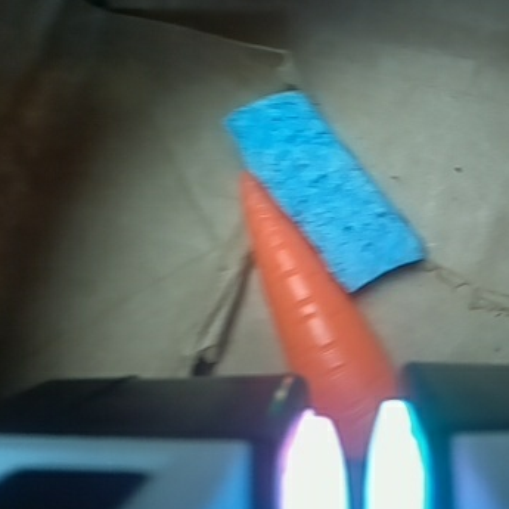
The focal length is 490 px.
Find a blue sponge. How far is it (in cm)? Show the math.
Pixel: (289, 148)
Opposite edges: (290, 215), (356, 162)
Apparent span = sqrt((356 - 290)^2 + (215 - 162)^2) = 85 px
Actual span: about 2.5 cm
Depth = focal length * actual span / apparent span = 490 * 2.5 / 85 = 14.4 cm
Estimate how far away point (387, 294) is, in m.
0.16
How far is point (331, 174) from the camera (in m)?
0.15
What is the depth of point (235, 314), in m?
0.17
